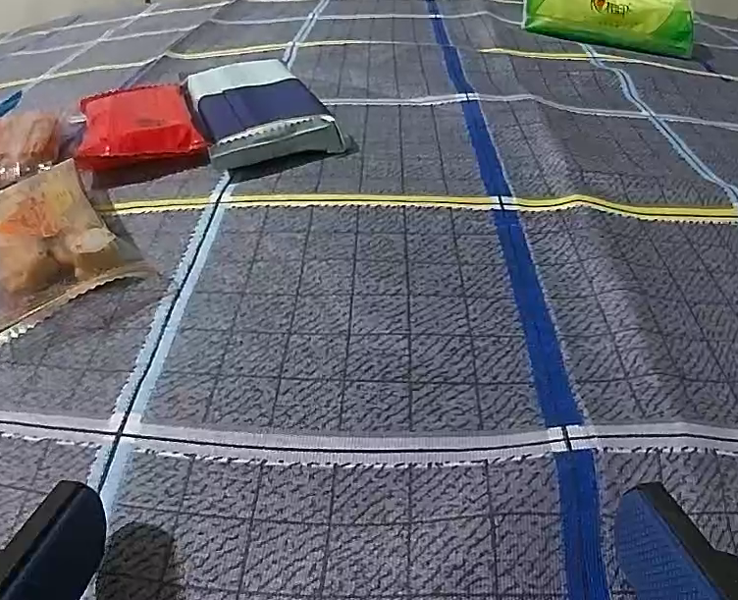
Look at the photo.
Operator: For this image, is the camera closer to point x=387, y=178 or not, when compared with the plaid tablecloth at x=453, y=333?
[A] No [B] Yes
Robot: [A] No
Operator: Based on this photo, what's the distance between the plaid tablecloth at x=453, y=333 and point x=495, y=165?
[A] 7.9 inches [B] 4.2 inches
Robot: [B] 4.2 inches
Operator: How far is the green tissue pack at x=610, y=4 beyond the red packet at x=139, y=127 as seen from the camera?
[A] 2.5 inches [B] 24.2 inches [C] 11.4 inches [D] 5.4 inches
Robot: [D] 5.4 inches
